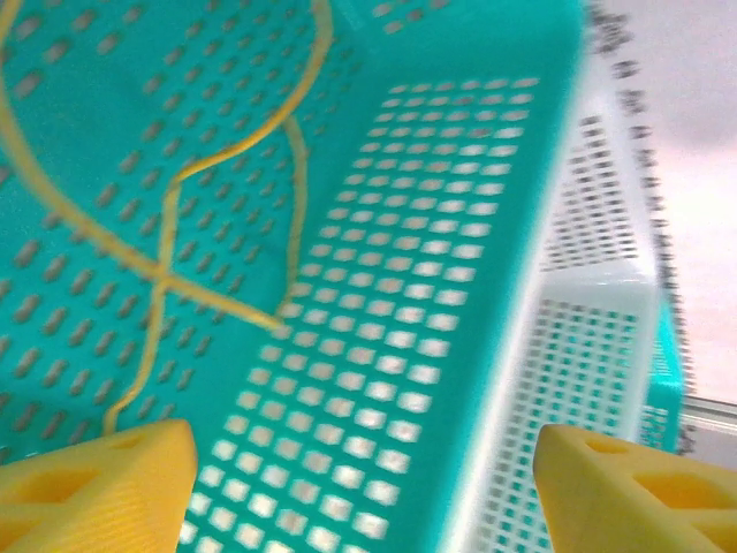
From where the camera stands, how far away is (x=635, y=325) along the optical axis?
15.33 inches

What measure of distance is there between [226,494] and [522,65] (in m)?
0.229

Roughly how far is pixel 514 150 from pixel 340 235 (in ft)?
0.279

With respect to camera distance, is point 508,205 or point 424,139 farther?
point 424,139

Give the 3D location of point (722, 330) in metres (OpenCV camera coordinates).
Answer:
(0.437, 0.060, 0.541)

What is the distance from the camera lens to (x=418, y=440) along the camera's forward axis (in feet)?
0.499

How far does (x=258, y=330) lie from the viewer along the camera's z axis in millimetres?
201

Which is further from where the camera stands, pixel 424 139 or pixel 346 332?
pixel 424 139

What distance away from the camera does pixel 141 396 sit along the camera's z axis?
0.171 metres

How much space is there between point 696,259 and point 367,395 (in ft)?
1.446

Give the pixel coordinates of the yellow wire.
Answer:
(173, 219)

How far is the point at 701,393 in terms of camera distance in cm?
71.3

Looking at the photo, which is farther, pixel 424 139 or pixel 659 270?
pixel 659 270

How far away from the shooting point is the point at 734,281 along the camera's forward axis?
45.7 cm

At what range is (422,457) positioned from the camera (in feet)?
0.487

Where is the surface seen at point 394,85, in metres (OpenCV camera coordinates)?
(0.018, -0.106, 0.246)

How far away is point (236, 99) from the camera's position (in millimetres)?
193

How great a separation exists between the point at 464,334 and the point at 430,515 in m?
0.061
